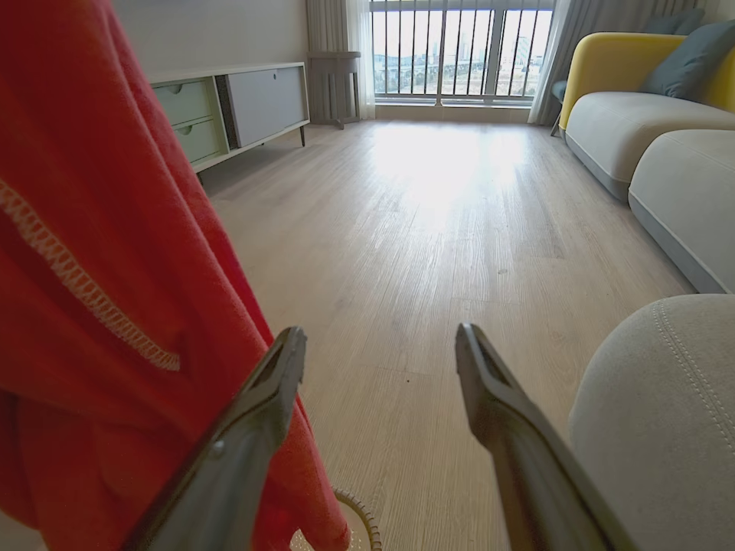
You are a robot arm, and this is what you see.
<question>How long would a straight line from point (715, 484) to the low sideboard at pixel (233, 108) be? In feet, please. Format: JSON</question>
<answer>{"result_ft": 6.4}</answer>
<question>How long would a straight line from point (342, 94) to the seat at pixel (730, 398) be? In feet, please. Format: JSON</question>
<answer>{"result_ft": 11.1}</answer>
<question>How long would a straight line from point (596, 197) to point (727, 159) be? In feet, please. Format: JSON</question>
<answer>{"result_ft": 2.4}</answer>
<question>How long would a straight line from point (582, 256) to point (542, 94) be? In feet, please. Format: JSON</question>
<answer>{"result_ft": 7.8}</answer>
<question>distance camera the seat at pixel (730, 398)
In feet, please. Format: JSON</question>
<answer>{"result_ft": 0.9}</answer>
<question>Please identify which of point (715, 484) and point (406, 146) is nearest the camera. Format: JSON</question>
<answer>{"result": "point (715, 484)"}</answer>
